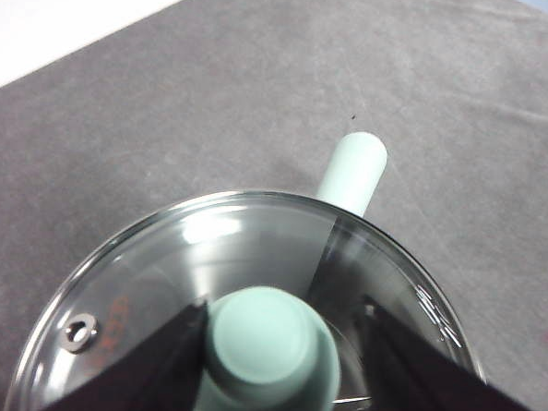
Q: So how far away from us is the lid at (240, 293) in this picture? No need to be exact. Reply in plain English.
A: About 122 millimeters.
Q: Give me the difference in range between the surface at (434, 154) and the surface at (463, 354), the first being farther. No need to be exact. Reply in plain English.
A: Around 254 millimeters deeper.
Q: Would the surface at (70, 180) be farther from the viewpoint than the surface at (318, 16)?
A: No.
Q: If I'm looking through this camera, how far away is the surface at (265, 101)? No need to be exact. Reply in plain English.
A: 441 millimeters from the camera.
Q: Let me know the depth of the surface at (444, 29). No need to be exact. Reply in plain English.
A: The surface at (444, 29) sits about 539 millimeters away.
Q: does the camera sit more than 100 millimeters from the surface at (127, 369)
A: No.
